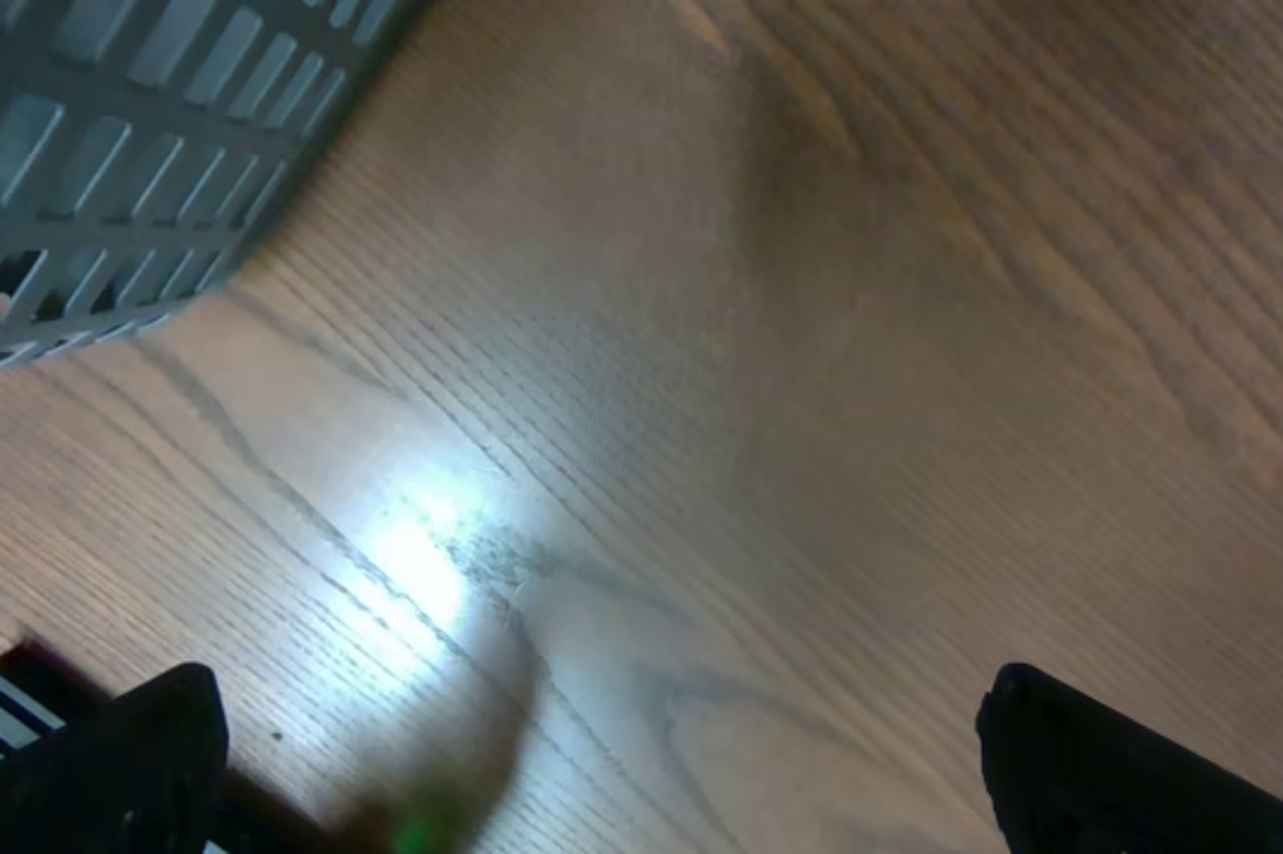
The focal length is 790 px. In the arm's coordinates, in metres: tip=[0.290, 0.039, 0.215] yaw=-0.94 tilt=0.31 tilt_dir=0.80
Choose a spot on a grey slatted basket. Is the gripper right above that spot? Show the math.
Grey slatted basket: at (71, 143)
Going straight down, the gripper lands at: (622, 435)
Offset right in the picture ≈ -0.116 m
Offset up in the picture ≈ 0.084 m
Picture right, in the arm's axes = (cos(yaw), sin(yaw)) = (cos(-0.94), sin(-0.94)) = (0.590, -0.808)
Picture up, in the arm's axes = (-sin(yaw), cos(yaw)) = (0.808, 0.590)
Move = offset right * picture right + offset up * picture up = -0.116 * (0.590, -0.808) + 0.084 * (0.808, 0.590) = (-0.001, 0.143) m
Target = tip + move = (0.290, 0.039) + (-0.001, 0.143) = (0.289, 0.182) m
Length of the move = sqrt((-0.001)^2 + 0.143^2) = 0.143 m
Lined up (within 0.02 m)? 0.143 >= 0.02, so no
